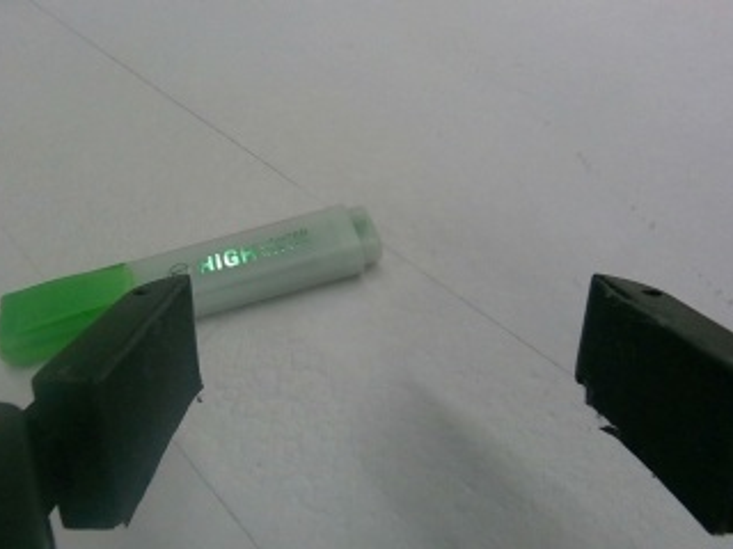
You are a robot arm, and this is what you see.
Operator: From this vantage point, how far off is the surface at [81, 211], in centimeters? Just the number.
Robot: 18.9
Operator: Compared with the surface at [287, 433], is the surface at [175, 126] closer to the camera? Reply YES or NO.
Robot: NO
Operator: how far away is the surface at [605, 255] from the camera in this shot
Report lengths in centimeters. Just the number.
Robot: 17.6
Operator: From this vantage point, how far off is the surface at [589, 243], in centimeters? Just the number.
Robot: 17.9
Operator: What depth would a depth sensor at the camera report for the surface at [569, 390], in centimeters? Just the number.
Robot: 14.7
